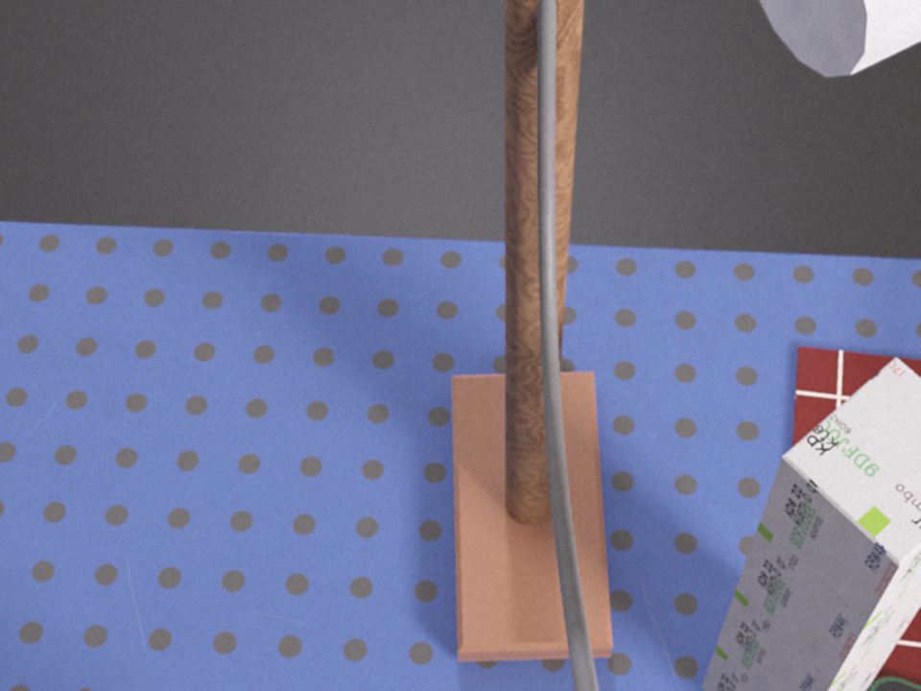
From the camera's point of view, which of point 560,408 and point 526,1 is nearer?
point 526,1

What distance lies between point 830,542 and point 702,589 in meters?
0.191

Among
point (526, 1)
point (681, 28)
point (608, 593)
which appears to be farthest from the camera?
point (681, 28)

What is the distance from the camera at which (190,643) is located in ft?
2.023

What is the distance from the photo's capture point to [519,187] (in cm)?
42.6

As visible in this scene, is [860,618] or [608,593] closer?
[860,618]

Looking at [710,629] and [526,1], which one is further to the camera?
[710,629]

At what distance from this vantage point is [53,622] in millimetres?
622

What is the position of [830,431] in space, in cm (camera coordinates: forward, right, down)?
(42.9, 9.6, 2.2)

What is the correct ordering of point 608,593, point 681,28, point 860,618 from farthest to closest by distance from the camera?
point 681,28, point 608,593, point 860,618

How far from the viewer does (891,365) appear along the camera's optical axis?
1.436 feet

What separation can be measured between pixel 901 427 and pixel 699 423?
0.746 ft

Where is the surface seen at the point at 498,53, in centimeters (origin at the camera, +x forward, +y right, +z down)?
(191.5, 4.4, -33.7)

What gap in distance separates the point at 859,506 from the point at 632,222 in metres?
1.395

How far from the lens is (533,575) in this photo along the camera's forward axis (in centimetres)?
61.1

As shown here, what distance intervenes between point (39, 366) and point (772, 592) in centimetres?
32.8

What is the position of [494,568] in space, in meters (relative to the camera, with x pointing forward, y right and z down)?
(0.612, 0.013, 0.082)

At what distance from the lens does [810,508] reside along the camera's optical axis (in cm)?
43.2

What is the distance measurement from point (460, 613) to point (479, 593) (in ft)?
0.033

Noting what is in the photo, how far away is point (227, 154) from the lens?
1856 mm

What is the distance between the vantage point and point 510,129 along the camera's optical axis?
40.8cm

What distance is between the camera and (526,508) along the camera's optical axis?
60.6 centimetres

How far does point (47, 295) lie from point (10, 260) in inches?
0.98
